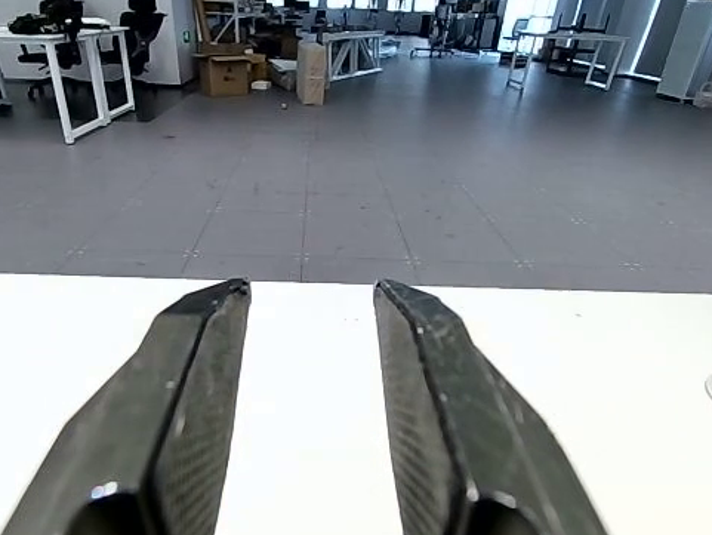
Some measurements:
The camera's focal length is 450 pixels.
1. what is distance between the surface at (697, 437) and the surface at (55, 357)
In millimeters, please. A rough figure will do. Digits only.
421
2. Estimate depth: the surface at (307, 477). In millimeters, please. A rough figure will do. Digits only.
240
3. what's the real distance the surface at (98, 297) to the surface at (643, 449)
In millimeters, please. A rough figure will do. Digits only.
401
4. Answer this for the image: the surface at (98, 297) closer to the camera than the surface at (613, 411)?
No.
